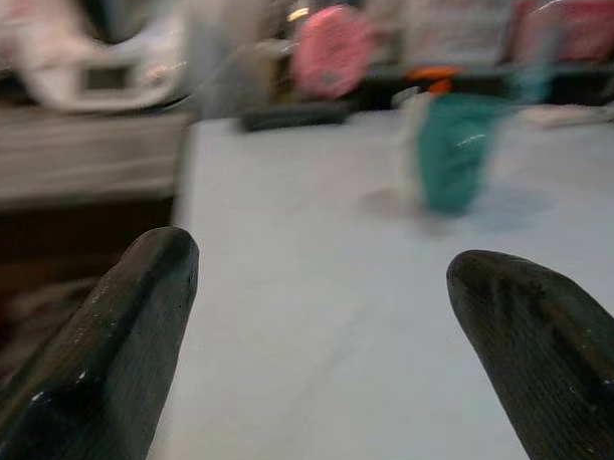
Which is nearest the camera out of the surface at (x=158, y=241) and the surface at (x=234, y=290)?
The surface at (x=158, y=241) sits closer.
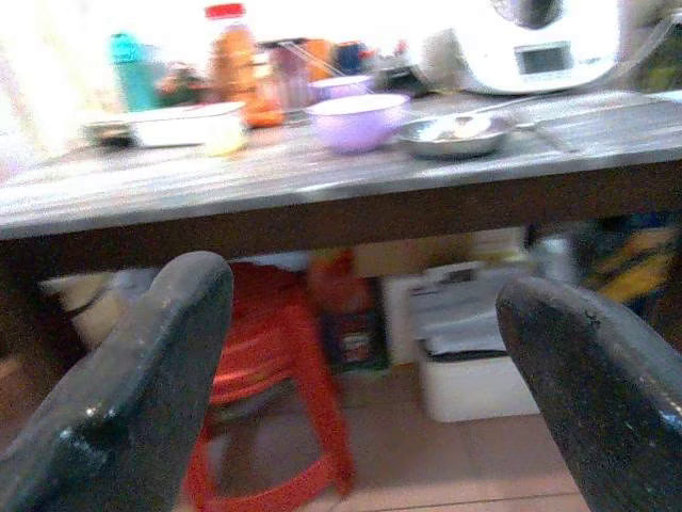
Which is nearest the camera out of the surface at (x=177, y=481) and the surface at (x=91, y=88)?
The surface at (x=177, y=481) sits closer.
